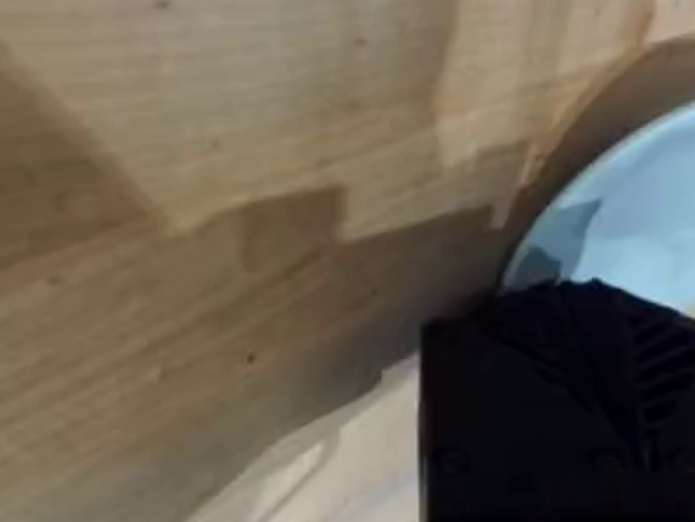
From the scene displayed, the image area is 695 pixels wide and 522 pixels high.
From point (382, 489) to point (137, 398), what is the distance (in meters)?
0.133

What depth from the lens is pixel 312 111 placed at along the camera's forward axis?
10.9cm

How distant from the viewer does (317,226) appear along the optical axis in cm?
12.6

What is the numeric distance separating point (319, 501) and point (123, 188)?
138 millimetres

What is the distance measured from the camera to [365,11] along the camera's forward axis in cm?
10.3

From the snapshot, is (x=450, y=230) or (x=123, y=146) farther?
(x=450, y=230)

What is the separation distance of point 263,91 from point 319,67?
11 mm

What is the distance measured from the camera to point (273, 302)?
131 millimetres

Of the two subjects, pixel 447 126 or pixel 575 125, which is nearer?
pixel 447 126

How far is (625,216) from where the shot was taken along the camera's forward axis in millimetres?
187

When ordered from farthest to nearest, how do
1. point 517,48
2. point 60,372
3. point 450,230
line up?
point 450,230 > point 517,48 > point 60,372

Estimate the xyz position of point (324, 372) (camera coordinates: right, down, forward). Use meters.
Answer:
(-0.005, 0.027, 0.159)

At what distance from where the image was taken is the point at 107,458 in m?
0.127

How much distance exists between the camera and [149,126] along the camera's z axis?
92mm

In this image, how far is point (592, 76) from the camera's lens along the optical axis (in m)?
0.159

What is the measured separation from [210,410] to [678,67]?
0.167 meters

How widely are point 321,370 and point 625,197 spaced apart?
102 millimetres

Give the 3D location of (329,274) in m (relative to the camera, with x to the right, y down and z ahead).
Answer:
(-0.004, 0.003, 0.137)

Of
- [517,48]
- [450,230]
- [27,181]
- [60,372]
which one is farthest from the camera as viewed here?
[450,230]

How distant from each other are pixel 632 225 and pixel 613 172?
21mm

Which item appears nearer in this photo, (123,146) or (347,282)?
(123,146)

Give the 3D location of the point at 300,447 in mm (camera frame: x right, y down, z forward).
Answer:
(-12, 50, 173)

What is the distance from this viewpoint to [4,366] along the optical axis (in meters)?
0.101
